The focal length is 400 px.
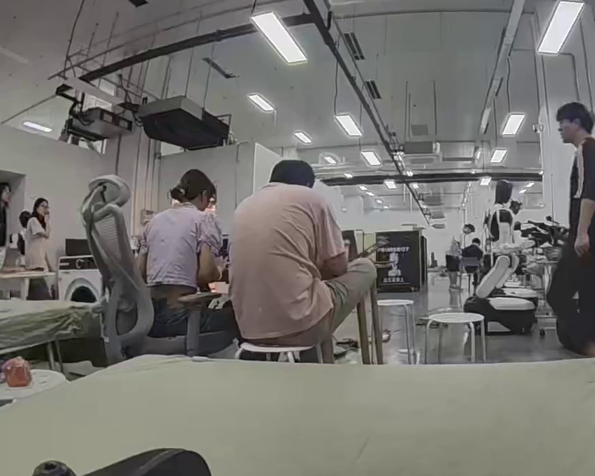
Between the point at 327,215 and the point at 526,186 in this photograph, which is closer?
the point at 327,215

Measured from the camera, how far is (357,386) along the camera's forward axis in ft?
2.741

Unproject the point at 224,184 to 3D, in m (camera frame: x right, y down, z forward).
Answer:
(-1.332, -0.944, 7.170)

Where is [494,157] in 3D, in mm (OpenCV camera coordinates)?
(3642, -1617, 6824)

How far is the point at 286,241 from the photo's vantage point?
4.808 ft

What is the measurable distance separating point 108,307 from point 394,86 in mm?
7000

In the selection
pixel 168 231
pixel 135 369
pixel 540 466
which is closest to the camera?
pixel 540 466

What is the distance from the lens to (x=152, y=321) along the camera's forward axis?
63.86 inches

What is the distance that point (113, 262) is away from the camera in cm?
161.1

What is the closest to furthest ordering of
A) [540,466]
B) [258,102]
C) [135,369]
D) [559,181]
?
[540,466] < [135,369] < [559,181] < [258,102]

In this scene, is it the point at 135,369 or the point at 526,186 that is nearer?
the point at 135,369

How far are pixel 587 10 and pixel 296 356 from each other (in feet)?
21.759

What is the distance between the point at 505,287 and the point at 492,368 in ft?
11.358

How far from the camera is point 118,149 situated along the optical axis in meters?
7.149

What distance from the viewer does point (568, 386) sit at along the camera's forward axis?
2.129 feet

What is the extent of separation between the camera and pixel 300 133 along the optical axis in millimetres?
8106

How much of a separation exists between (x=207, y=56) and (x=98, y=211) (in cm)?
632.7

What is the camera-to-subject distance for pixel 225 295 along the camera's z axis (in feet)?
5.814

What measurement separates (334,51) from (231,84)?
10.724 ft

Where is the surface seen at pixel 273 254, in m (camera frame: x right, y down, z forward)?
(-0.088, 0.058, 1.452)

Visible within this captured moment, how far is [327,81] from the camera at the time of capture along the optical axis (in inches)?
283.01

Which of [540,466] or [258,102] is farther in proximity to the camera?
[258,102]

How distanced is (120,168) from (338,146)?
14.147 feet
